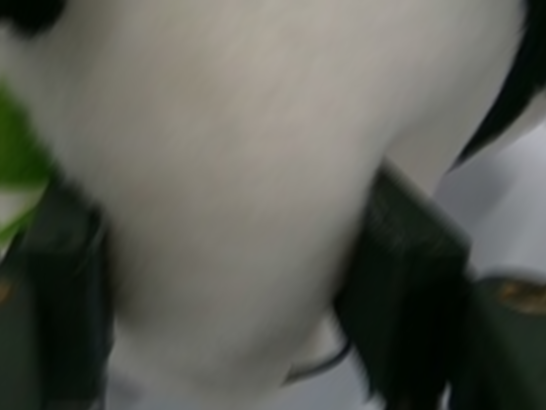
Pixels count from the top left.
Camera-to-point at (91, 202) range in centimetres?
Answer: 8.6 centimeters
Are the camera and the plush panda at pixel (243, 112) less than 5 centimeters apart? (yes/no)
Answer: no
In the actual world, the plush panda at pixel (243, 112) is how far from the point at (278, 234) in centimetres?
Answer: 2.0 centimeters
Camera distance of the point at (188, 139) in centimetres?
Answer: 9.4 centimeters
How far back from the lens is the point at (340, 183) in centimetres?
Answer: 8.6 centimeters
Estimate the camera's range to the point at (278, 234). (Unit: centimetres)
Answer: 9.3 centimeters
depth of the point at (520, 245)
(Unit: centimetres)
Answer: 24.6 centimeters
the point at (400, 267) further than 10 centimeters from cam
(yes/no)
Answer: no
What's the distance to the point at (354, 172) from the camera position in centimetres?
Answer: 8.7 centimeters
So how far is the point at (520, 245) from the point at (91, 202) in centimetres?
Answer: 20.0 centimeters
